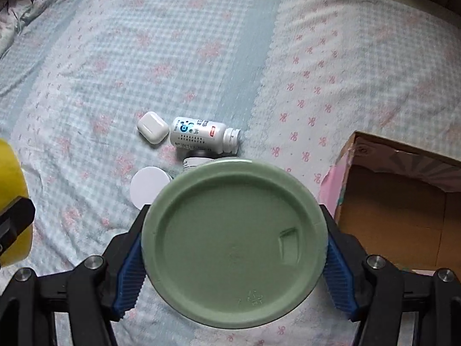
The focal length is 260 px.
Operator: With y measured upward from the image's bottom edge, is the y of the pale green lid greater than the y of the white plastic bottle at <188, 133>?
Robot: no
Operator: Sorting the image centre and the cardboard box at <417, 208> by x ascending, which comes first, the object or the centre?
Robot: the centre
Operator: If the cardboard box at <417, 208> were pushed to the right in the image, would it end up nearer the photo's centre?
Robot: no
